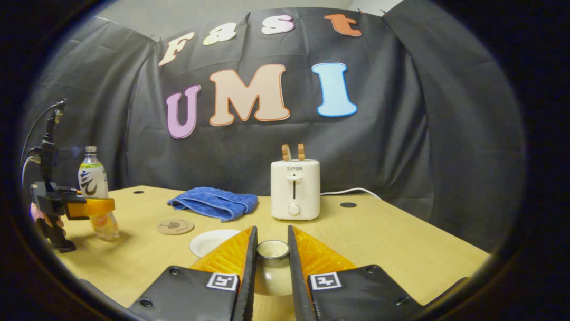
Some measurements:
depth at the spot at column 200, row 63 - 72.0 centimeters
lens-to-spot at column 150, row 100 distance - 74.6 centimeters
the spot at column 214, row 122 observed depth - 71.7 centimeters
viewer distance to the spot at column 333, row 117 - 66.3 centimeters
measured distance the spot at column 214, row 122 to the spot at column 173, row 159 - 32.4 centimeters
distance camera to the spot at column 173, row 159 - 74.7 centimeters
